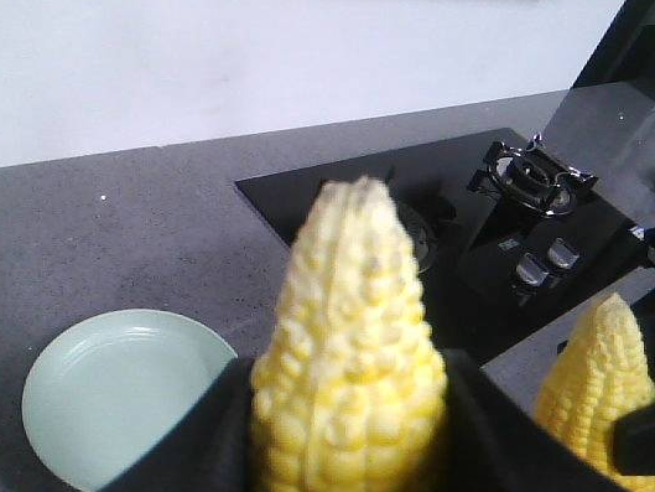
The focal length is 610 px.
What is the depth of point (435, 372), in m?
0.101
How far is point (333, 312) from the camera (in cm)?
9.3
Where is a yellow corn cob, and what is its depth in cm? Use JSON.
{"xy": [597, 383], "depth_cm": 20.7}
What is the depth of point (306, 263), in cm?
9.7
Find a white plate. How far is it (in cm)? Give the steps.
Position in the image: (118, 378)
Endpoints: (39, 457), (179, 316)
Size in pixels = √((179 − 39)² + (457 − 316)²) = 199 px
Real size ≈ 17.3 cm
Depth = focal length × real size ÷ size in pixels = 610 × 17.3 ÷ 199 = 53.0 cm
